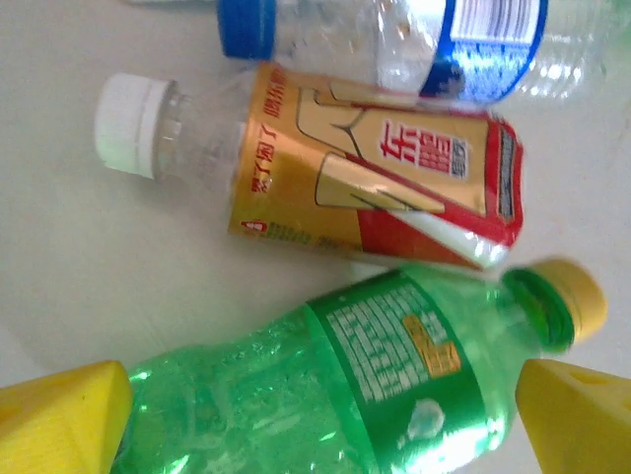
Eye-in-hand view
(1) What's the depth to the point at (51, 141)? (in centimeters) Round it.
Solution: Its depth is about 14 cm.
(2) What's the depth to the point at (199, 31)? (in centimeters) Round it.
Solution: Its depth is about 16 cm.
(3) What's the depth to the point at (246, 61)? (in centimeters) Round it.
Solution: Its depth is about 16 cm.
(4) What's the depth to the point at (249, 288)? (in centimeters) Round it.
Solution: Its depth is about 15 cm.
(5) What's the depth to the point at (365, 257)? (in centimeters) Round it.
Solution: Its depth is about 13 cm.
